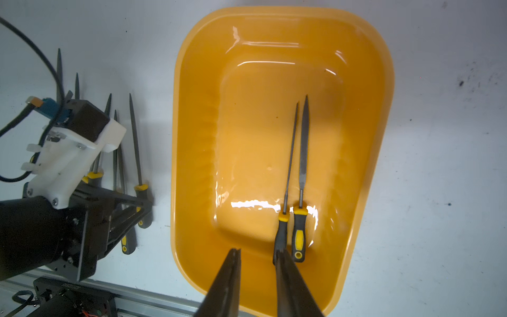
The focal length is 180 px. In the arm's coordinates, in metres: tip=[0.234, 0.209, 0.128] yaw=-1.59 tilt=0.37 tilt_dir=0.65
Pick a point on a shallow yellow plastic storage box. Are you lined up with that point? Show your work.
Shallow yellow plastic storage box: at (178, 137)
Going straight down, the gripper lands at: (279, 184)
Offset right in the image ≈ -0.090 m
Offset up in the image ≈ 0.054 m
Image right, in the arm's axes = (cos(yaw), sin(yaw)) = (cos(-1.59), sin(-1.59)) = (-0.019, -1.000)
Image up, in the arm's axes = (-sin(yaw), cos(yaw)) = (1.000, -0.019)
Move = offset right × image right + offset up × image up = -0.090 × (-0.019, -1.000) + 0.054 × (1.000, -0.019) = (0.056, 0.089) m
New position = tip + move = (0.234, 0.209) + (0.056, 0.089) = (0.290, 0.298) m
Distance to move = √(0.056² + 0.089²) = 0.105 m
Lined up (within 0.02 m)? 0.105 ≥ 0.02, so no
